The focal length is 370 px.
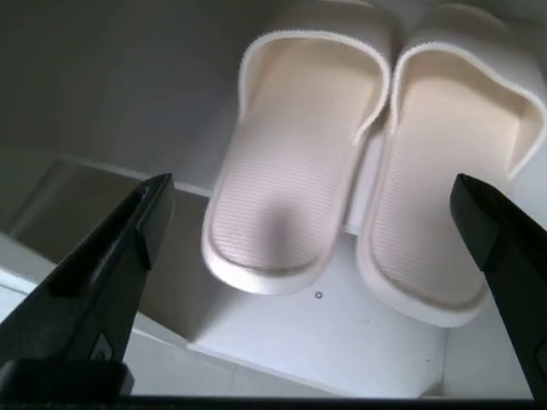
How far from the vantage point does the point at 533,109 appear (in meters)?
0.19

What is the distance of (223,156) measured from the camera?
0.22 meters

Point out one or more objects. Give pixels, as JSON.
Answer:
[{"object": "slippers", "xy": [303, 171]}]

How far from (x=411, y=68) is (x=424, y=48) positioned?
0.02 metres

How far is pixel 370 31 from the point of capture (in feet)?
0.67

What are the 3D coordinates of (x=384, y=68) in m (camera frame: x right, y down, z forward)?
(0.060, -0.074, 0.199)

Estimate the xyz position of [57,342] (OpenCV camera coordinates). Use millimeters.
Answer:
(-37, 24, 66)

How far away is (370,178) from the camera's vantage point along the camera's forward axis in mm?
203

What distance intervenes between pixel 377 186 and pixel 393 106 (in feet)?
0.15

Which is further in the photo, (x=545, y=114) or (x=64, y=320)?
(x=545, y=114)

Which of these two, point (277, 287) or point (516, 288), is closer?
point (516, 288)

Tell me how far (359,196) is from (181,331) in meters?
0.28

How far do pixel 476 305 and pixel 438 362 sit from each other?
0.25 m

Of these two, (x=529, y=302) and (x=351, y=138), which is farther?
(x=351, y=138)

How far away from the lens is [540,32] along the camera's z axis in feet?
0.92

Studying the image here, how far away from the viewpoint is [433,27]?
0.20 meters

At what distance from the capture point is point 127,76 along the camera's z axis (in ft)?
0.86

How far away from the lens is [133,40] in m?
0.27
